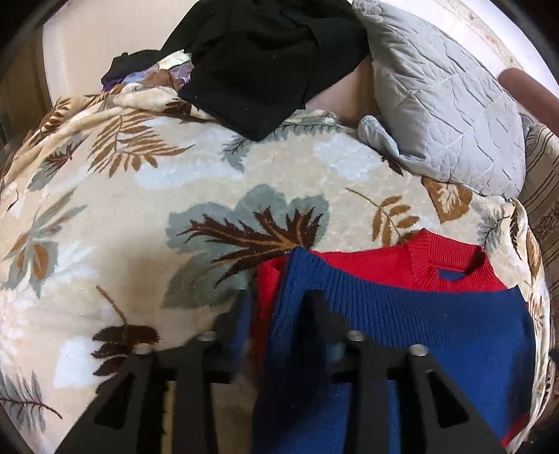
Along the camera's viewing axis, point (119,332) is 10.1 cm out.
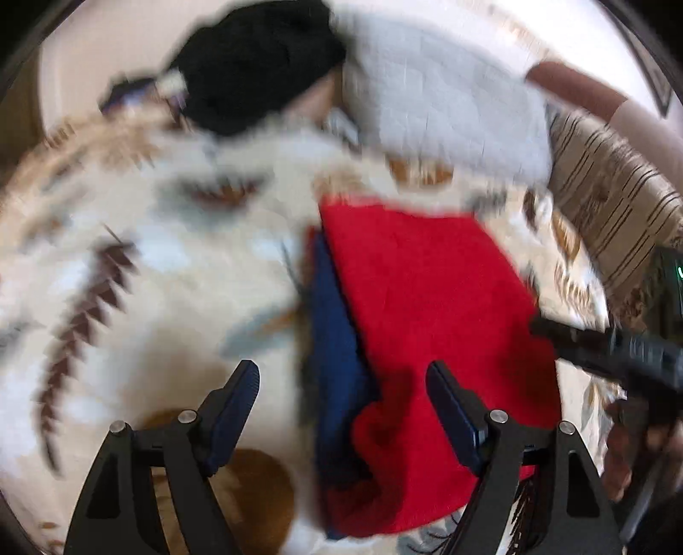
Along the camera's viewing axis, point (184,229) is 21.4 cm out.
